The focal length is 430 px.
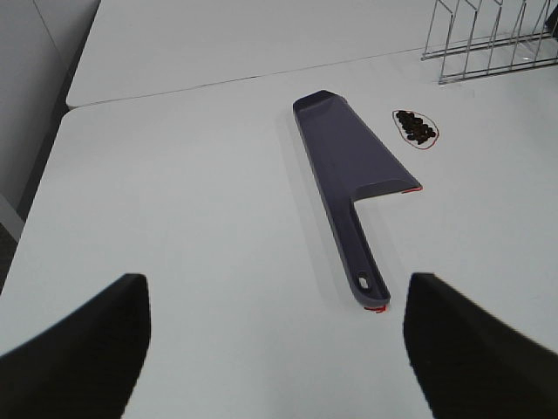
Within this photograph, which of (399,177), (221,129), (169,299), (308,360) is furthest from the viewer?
(221,129)

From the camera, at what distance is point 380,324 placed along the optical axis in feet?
1.240

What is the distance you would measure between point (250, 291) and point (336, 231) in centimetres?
10.7

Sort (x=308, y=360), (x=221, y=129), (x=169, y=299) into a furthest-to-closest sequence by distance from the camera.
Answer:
(x=221, y=129)
(x=169, y=299)
(x=308, y=360)

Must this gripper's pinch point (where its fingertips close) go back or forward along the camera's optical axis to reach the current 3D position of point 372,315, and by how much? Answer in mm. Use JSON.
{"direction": "forward", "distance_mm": 264}

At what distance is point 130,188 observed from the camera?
528 mm

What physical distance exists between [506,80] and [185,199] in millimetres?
458

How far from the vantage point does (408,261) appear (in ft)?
1.372

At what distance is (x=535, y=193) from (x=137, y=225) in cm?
43.3

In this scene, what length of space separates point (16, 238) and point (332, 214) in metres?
0.436

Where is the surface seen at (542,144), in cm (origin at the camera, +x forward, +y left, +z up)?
(50.4, -30.8, 5.3)

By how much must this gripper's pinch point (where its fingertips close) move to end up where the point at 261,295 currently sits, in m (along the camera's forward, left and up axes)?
(0.289, 0.015, -0.068)

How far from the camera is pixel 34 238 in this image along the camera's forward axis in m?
0.490

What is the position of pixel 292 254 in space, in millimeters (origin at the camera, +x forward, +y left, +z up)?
(438, -15, -65)

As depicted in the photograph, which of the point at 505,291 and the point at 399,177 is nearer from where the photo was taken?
the point at 505,291

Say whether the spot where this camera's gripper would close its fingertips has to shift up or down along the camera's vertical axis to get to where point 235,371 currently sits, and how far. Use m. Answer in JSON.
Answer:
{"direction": "down", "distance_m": 0.120}

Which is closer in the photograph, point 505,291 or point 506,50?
point 505,291

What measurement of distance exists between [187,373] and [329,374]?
0.393ft

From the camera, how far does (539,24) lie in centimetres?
67.7

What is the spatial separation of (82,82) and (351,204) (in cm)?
50.5

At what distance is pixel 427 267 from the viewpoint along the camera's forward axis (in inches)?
16.21

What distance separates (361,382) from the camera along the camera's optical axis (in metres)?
0.347

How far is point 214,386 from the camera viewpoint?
0.358 meters

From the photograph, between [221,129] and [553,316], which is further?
[221,129]

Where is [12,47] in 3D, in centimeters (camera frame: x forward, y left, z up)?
(65.4, 39.9, 21.5)

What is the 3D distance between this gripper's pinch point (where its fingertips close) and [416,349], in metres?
0.038

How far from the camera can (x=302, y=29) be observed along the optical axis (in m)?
0.751
